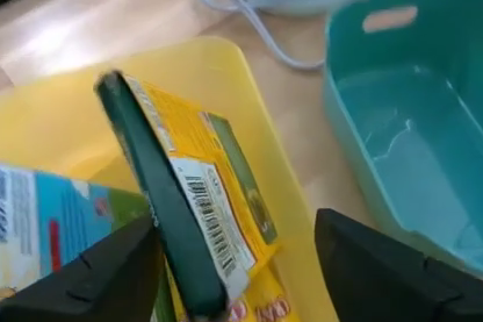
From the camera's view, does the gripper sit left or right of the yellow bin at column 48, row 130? Right
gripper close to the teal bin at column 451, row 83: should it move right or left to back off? Left
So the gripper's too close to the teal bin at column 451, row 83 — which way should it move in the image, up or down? Down
